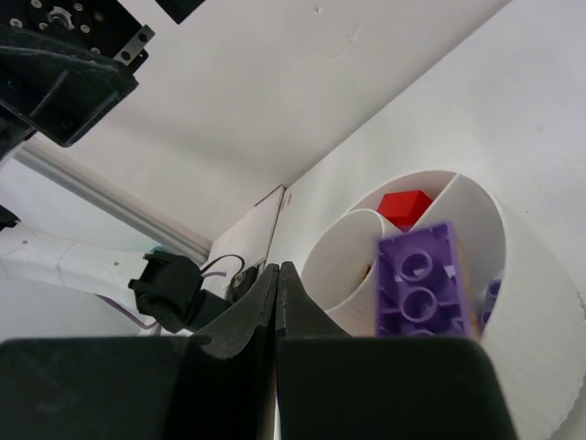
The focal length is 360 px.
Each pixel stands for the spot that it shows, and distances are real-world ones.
Estimate the distance that separates point x=385, y=94 and point x=64, y=23. A rough figure will do. 0.44 m or so.
If I'm looking through this camera, how far away is point x=531, y=68? A rough figure will do. It's 0.33 m away.
How far does the camera sit from point x=110, y=202? A rough figure will do. Roughly 0.80 m from the viewpoint.
Of point x=385, y=94 and point x=128, y=245, which sits deeper in the scene? Point x=128, y=245 is further away.
Depth of point x=64, y=23 from the viewer? A rough figure will do. Depth: 0.23 m.
Along the viewing direction, how far away is point x=180, y=237? A rough figure will do. About 0.85 m.
